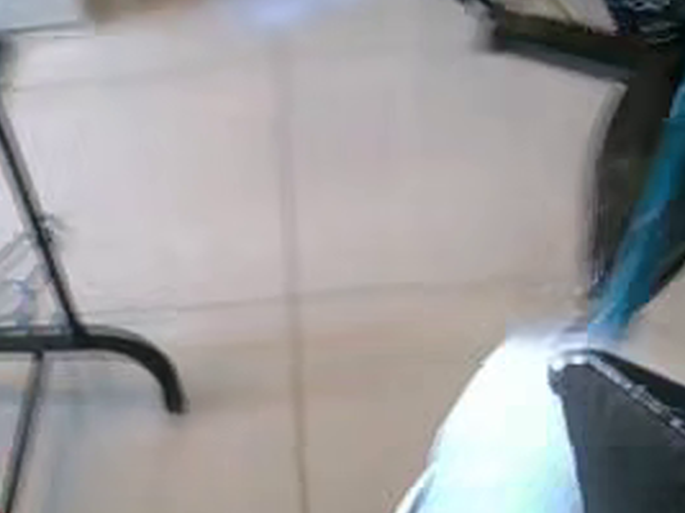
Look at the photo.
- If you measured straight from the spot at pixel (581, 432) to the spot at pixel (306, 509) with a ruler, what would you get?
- Straight line: 91 centimeters.
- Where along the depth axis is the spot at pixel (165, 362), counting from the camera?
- 102 centimeters.
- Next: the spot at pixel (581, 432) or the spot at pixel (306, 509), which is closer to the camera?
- Going with the spot at pixel (581, 432).
